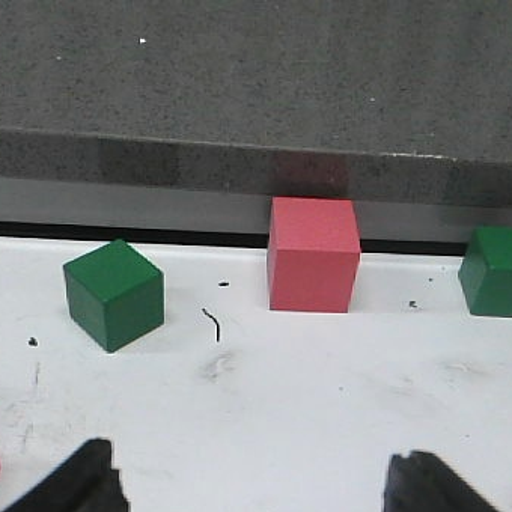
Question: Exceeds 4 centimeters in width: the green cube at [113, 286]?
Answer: yes

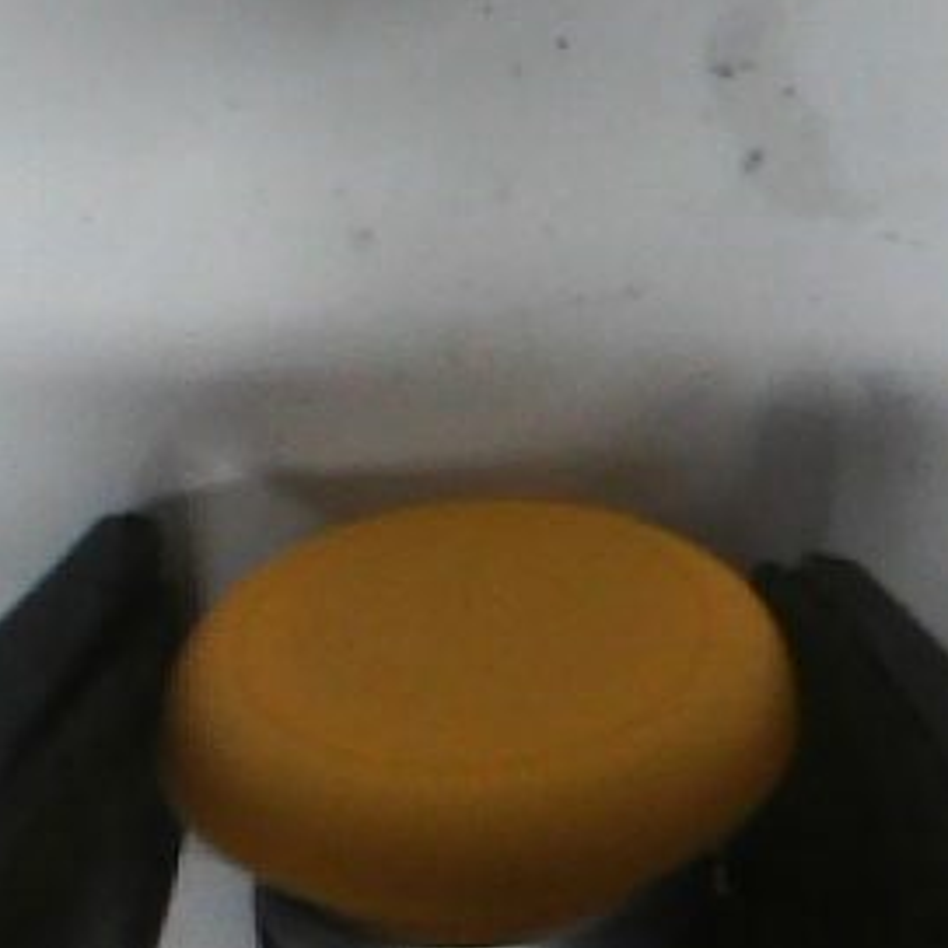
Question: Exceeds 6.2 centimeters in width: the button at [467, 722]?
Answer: no

